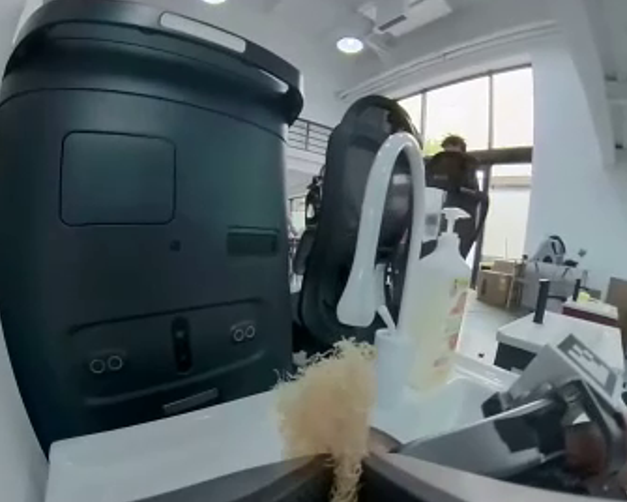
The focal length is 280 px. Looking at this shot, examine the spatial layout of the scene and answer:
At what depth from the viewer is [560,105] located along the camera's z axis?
128.06 inches

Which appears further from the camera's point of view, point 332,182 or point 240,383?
point 332,182

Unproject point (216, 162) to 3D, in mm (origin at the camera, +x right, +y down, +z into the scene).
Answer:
(-155, -145, 454)

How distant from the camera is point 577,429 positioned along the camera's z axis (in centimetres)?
10.1

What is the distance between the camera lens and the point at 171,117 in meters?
0.399

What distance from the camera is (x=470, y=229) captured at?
4.045ft

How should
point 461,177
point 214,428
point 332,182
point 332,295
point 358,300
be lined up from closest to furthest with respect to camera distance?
point 358,300
point 214,428
point 332,182
point 332,295
point 461,177

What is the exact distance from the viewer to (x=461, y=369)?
0.487 metres

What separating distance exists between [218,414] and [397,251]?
767mm

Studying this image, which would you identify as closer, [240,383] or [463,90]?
[240,383]

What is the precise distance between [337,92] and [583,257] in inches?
228.00

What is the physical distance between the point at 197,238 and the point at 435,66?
6.402 metres

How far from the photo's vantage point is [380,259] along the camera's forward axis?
2.861ft

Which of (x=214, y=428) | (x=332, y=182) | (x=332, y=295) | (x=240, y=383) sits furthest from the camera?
(x=332, y=295)

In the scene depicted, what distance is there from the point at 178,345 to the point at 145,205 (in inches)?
8.49

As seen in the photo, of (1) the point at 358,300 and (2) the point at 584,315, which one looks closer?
(1) the point at 358,300

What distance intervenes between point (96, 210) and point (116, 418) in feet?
0.979

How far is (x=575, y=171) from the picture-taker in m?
3.075

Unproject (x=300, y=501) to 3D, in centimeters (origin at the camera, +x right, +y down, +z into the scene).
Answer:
(-0.6, 7.7, 6.6)

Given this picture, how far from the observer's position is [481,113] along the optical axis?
463.5 centimetres

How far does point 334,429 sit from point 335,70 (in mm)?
7370

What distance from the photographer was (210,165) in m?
0.448

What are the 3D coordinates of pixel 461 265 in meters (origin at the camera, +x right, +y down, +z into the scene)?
(0.241, 0.015, 0.428)
